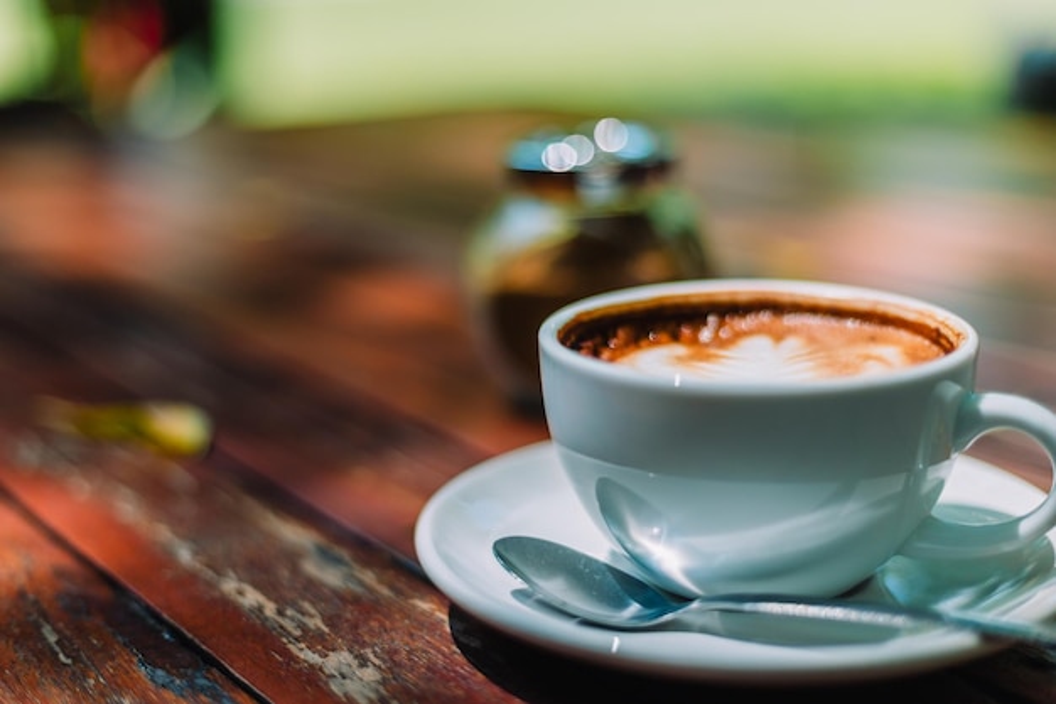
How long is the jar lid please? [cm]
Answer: 4.9 cm
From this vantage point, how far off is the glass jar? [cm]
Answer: 58.0 cm
